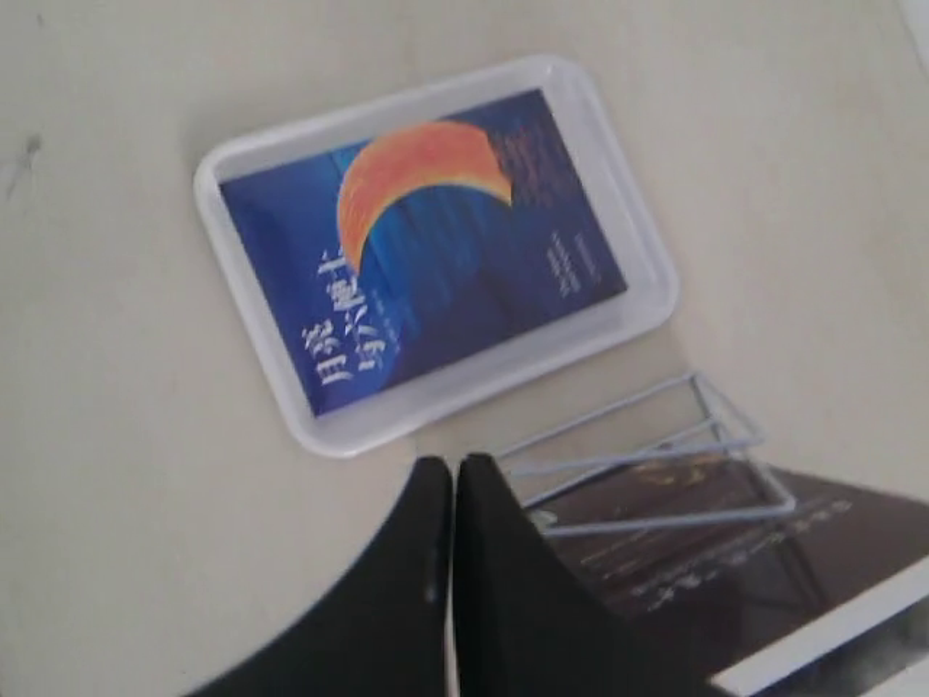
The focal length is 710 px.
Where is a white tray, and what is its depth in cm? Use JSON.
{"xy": [385, 417], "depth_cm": 40.8}
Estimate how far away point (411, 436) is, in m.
0.42
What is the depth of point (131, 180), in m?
0.40
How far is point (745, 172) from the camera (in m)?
0.50
